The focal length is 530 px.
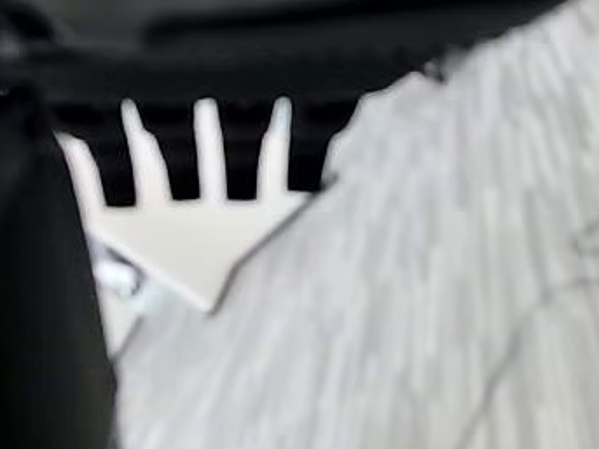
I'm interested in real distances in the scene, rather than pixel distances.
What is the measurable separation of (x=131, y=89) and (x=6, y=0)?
2.2 centimetres

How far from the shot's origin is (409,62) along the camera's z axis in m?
0.072

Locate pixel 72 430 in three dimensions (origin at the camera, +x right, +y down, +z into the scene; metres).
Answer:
(-0.032, 0.029, 0.073)

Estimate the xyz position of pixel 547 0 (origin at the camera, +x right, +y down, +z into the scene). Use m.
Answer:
(0.028, -0.026, 0.062)

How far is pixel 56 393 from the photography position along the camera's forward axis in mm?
69

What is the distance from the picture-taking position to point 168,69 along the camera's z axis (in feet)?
0.211

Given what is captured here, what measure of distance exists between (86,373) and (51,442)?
10 mm

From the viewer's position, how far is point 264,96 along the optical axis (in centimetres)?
7.7

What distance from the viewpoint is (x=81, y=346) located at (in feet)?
0.242

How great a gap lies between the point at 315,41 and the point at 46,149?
1.46 inches

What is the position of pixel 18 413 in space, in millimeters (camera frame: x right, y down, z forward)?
(-35, 23, 63)

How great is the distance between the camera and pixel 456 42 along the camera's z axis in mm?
68

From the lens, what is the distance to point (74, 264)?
0.072m

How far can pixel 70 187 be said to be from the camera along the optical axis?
0.239ft

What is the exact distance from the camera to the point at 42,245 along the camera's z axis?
0.064 meters
